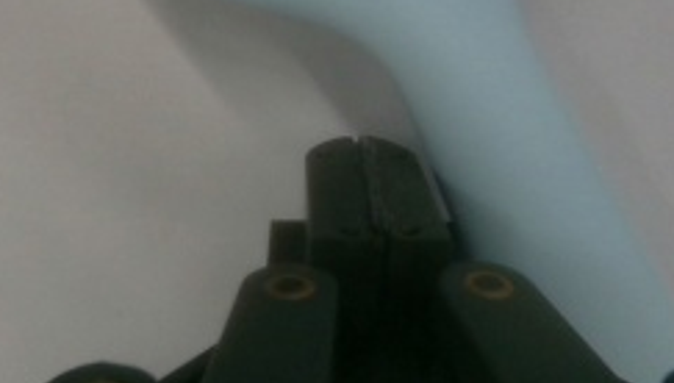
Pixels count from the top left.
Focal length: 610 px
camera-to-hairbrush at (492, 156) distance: 8 centimetres
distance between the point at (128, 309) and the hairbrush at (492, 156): 8 centimetres
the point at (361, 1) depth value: 7 centimetres
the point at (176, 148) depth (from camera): 12 centimetres
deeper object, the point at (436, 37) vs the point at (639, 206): the point at (639, 206)
